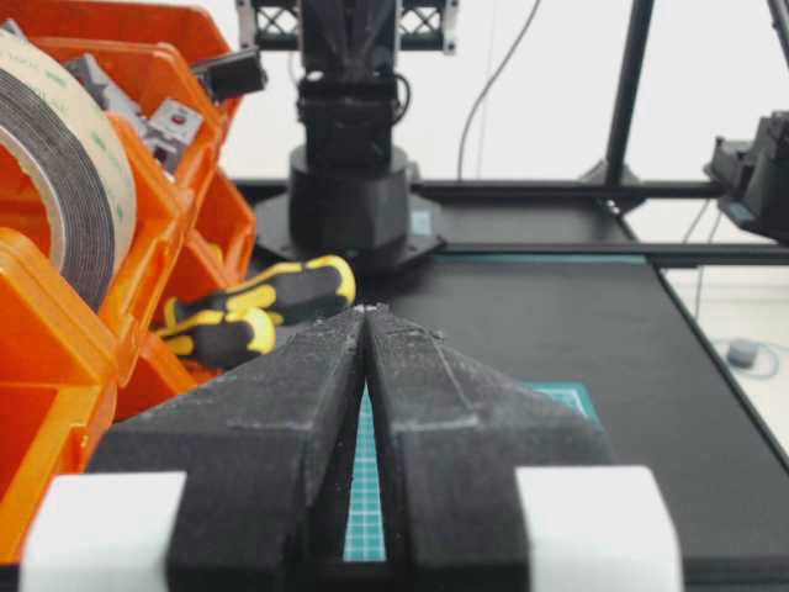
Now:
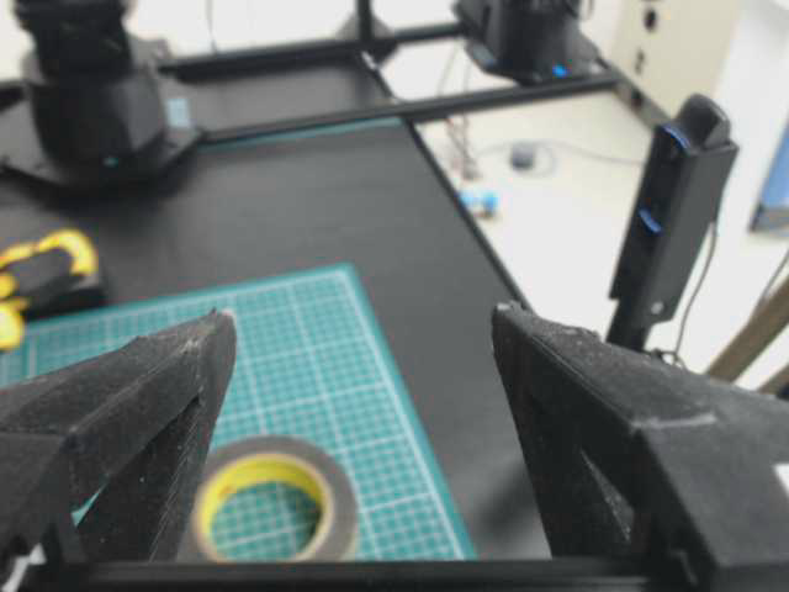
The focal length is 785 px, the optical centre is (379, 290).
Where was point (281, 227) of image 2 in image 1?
[511, 339]
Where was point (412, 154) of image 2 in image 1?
[656, 293]
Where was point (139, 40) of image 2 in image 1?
[400, 151]
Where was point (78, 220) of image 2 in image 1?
hidden
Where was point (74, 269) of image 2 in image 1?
[340, 290]
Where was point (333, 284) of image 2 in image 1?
[563, 399]
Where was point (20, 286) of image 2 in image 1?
[278, 301]
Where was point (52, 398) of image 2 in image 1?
on the gripper
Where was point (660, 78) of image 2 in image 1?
out of view
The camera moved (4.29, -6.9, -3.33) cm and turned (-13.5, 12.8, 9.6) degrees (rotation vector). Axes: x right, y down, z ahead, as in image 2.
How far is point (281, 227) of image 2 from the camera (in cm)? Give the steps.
In image 1: (511, 339)
Lens distortion: small
With the camera's turn undone = (511, 339) rotated by (13.5, -12.8, -9.6) degrees = (326, 145)
Disparity in y = 145 − 227 = -82 px
Pixels from centre = 145 − 290 = -145 px
Depth = (focal length × move down − pixels from centre × move ahead) / disparity = (785 × (-6.9) − (-145) × (-3.33)) / (-82) = (-5416.5 − 482.85) / (-82) = -5899.35 / (-82) = 71.9 cm
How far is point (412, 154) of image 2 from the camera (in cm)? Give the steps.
In image 1: (656, 293)
Lens distortion: small
With the camera's turn undone = (656, 293) rotated by (13.5, -12.8, -9.6) degrees = (457, 78)
Disparity in y = 78 − 154 = -76 px
Pixels from centre = 78 − 290 = -212 px
Depth = (focal length × move down − pixels from centre × move ahead) / disparity = (785 × (-6.9) − (-212) × (-3.33)) / (-76) = (-5416.5 − 705.96) / (-76) = -6122.46 / (-76) = 80.6 cm
